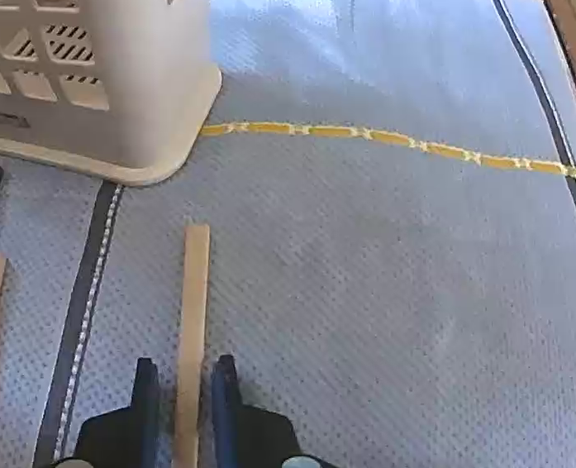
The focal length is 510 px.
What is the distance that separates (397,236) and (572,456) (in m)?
0.084

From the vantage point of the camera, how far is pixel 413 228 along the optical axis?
0.490ft

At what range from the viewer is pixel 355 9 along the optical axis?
0.656 ft

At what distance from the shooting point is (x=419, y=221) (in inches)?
5.94

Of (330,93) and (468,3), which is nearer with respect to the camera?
(330,93)

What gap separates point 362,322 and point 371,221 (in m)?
0.032

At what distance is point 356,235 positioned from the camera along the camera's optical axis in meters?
0.147

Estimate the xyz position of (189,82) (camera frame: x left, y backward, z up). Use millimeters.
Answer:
(30, -153, 48)

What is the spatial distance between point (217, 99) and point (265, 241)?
2.32 inches

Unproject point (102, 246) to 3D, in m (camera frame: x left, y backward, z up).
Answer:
(0.054, -0.142, -0.004)

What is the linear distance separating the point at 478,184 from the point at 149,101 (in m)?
0.106

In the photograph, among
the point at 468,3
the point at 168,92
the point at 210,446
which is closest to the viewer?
the point at 210,446

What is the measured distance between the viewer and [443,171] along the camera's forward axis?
0.161 metres

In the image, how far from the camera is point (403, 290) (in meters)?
0.139

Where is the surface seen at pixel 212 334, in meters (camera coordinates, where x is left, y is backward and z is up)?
(0.019, -0.130, -0.026)

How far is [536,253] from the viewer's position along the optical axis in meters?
0.148

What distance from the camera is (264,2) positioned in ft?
0.658

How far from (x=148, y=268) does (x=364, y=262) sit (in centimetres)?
6.1

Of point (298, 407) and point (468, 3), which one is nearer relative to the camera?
point (298, 407)

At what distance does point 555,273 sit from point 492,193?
3.3cm

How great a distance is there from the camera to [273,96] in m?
0.174

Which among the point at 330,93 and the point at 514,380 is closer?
the point at 514,380

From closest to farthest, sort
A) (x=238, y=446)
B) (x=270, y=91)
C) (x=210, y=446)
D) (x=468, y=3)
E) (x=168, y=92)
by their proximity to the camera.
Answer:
(x=238, y=446) < (x=210, y=446) < (x=168, y=92) < (x=270, y=91) < (x=468, y=3)
